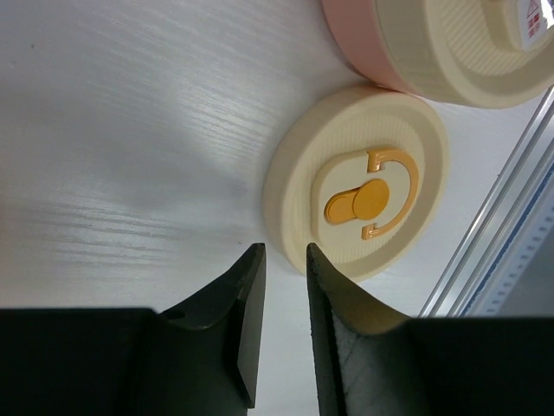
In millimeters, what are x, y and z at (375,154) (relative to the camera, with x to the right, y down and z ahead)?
(49, -28, 177)

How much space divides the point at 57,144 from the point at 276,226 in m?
0.10

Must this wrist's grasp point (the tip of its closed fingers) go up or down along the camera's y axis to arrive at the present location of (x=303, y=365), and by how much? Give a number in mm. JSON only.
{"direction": "down", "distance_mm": 101}

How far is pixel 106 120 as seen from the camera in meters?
0.13

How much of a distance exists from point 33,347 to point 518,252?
1.328 feet

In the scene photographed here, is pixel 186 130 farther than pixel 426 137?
No

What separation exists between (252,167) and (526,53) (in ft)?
0.41

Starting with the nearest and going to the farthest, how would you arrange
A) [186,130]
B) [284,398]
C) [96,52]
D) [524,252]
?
[96,52] → [186,130] → [284,398] → [524,252]

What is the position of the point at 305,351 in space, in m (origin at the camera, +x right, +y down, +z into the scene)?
(0.018, 0.107, 0.253)

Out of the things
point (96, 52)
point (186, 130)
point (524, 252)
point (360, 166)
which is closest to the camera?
point (96, 52)

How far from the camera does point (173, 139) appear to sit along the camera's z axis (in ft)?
0.48

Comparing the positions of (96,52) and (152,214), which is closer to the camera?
(96,52)

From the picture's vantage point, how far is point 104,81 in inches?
4.92

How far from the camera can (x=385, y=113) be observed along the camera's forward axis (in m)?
0.17

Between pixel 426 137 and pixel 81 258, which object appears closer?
pixel 81 258

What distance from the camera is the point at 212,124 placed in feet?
0.49

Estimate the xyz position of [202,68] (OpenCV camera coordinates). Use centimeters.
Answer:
(-3.2, -5.7, 13.8)

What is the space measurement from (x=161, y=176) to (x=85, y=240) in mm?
43

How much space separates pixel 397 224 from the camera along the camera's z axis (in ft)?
0.70

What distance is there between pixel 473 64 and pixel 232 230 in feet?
0.42

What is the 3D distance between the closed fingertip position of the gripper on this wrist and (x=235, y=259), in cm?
4.7

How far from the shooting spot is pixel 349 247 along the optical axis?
0.20 metres

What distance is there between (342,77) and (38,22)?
12.5 cm

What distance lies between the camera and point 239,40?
14.0cm

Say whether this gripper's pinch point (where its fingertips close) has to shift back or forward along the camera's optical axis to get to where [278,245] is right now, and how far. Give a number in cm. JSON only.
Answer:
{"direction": "forward", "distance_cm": 3.8}

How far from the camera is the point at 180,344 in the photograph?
4.4 cm

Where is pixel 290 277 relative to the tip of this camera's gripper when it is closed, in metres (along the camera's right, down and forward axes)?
(0.005, 0.024, 0.063)
